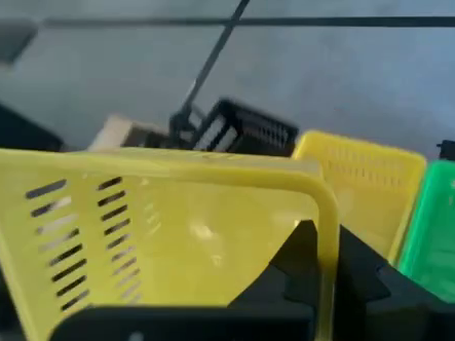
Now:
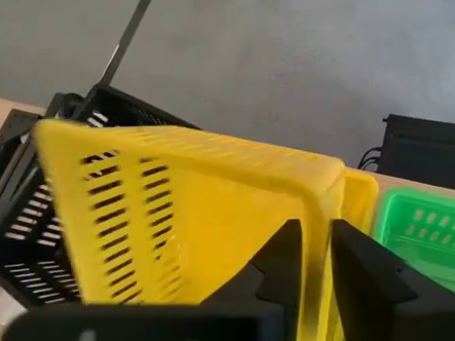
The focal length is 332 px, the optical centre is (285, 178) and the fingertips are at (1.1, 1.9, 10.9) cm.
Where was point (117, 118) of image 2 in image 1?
[235, 126]
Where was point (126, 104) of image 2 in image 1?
[244, 113]
